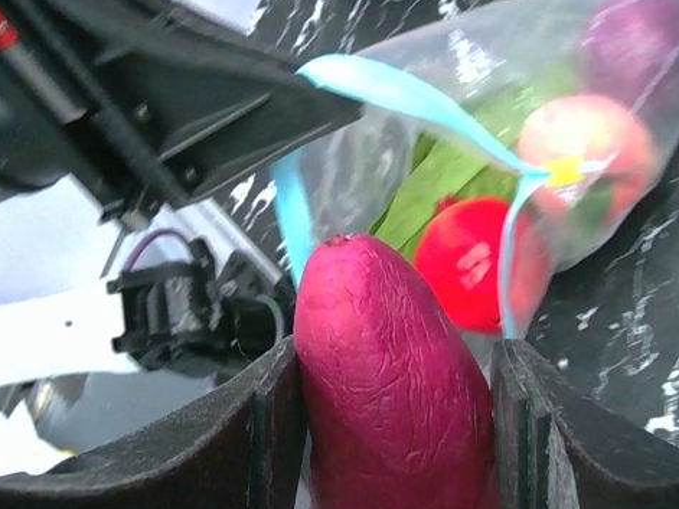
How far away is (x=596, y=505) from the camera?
0.059m

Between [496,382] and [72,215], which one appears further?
[72,215]

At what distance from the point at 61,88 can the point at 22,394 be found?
2.712 ft

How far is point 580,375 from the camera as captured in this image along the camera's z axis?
389mm

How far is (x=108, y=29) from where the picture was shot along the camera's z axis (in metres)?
0.222

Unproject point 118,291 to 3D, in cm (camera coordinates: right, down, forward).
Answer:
(-16.2, 2.9, 49.7)

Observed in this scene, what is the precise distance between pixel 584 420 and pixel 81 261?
82.7cm

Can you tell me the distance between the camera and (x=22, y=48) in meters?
0.220

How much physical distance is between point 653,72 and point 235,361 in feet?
1.261

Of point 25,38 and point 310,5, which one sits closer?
point 25,38

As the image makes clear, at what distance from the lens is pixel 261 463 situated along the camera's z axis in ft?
0.326

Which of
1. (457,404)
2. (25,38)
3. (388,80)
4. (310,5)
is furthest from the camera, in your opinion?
(310,5)

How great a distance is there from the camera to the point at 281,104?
25.2 centimetres

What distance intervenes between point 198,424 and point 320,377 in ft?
0.136

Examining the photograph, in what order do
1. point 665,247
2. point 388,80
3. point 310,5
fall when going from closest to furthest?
point 388,80 → point 665,247 → point 310,5

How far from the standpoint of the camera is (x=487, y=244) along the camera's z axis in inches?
12.64

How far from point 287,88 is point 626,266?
0.827 feet

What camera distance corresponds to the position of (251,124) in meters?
0.257

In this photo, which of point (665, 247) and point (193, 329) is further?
point (193, 329)

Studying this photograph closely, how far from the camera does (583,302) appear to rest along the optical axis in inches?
15.60

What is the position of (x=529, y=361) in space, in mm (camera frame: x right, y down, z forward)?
(37, 21, 118)

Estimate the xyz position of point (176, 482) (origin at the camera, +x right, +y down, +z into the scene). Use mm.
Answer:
(-17, 25, 70)

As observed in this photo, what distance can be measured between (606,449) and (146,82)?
0.217m
